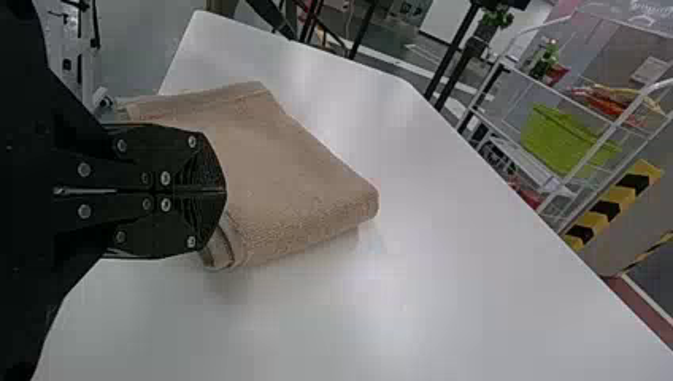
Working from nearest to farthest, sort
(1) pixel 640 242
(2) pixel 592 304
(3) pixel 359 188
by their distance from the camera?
(3) pixel 359 188 → (2) pixel 592 304 → (1) pixel 640 242

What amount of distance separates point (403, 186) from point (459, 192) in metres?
0.107

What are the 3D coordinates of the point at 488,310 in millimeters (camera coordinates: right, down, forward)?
(141, 117, 331)

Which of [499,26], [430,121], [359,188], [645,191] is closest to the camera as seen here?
[359,188]

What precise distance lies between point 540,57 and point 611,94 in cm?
46.0

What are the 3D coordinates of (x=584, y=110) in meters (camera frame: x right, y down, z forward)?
(1.019, -0.330, 1.431)

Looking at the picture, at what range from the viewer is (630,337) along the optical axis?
0.385 m

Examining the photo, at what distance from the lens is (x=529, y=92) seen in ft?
6.374

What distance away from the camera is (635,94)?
1.245 m

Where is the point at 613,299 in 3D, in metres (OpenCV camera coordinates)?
(0.352, 0.143, 0.443)

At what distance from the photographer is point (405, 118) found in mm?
718

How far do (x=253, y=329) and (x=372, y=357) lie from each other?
3.38 inches

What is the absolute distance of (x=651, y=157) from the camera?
174.2 cm

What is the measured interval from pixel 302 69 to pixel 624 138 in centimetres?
139.1

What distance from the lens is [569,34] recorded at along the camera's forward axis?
196.9cm

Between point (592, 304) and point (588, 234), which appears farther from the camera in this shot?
point (588, 234)

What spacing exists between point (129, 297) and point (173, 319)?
31 mm

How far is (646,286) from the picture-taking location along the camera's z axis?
8.673 feet

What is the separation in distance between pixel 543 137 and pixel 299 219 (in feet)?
5.215

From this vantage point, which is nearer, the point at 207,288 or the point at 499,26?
the point at 207,288

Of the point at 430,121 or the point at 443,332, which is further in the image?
the point at 430,121

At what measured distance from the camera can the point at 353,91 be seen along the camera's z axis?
28.67 inches

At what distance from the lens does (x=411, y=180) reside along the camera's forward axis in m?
0.497
